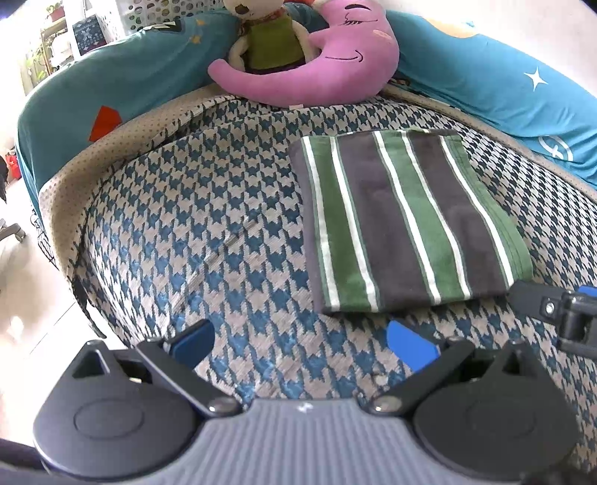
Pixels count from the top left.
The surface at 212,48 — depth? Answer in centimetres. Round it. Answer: about 35cm
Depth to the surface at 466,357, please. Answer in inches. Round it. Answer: about 3in
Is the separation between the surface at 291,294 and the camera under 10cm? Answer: no
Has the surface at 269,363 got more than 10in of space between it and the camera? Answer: no
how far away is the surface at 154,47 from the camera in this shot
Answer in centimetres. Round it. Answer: about 28cm
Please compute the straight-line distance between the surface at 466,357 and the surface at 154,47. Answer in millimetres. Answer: about 484mm
